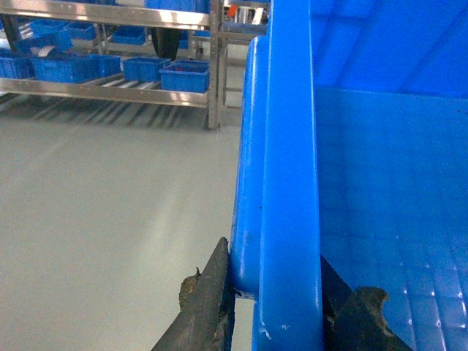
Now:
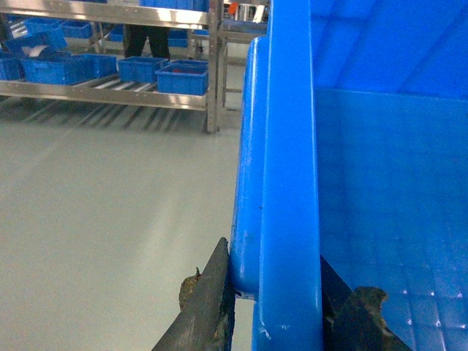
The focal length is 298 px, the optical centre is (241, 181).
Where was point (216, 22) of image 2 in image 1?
[217, 23]
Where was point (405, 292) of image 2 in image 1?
moved
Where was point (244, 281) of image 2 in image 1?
on the gripper
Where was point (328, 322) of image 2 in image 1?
on the gripper
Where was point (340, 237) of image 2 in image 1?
moved
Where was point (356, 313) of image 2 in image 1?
on the gripper
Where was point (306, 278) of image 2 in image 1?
on the gripper
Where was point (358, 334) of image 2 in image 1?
on the gripper
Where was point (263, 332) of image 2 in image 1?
on the gripper
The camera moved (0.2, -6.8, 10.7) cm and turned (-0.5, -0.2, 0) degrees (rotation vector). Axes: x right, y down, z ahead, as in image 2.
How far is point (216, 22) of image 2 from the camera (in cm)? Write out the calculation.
In image 1: (217, 23)
Lens distortion: small
Without the rotation = (217, 23) rotated by (0.5, 0.2, 0) degrees = (218, 20)
Parallax in x = 218 − 216 = 2 px, too small to triangulate
Depth ≈ 191.8 cm
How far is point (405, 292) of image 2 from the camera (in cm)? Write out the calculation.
In image 1: it moved, so can't triangulate
Depth ≈ 22.8 cm
